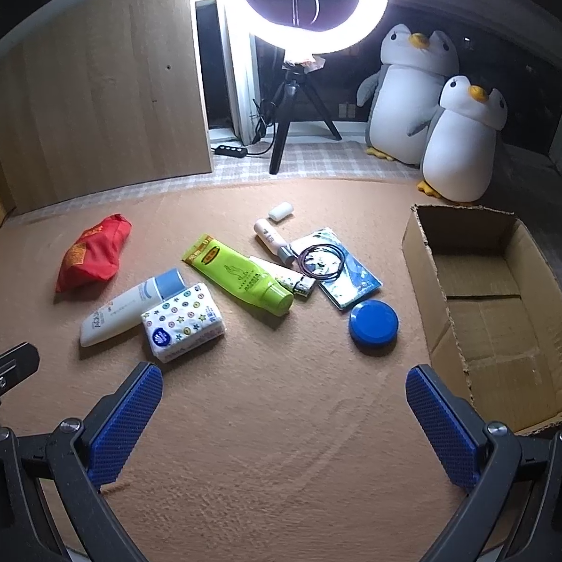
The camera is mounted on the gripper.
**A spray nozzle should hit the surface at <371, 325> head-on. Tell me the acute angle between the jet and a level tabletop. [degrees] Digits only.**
89

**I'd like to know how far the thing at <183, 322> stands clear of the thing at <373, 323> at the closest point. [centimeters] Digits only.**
12.2

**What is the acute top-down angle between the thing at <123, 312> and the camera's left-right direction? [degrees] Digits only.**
31

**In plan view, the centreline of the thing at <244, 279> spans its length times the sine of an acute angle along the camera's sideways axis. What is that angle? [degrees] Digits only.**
46

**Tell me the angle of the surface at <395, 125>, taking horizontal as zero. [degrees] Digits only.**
87

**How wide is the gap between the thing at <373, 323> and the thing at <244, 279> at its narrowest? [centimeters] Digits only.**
5.9

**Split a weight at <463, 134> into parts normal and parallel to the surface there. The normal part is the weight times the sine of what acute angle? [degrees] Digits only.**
13

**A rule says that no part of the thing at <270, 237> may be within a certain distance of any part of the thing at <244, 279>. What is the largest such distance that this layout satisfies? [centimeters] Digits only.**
3.2

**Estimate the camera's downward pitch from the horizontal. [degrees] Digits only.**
52

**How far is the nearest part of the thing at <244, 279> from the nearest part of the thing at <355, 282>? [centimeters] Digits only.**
4.2

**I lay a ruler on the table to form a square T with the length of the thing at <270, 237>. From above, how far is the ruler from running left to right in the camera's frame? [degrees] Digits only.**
29

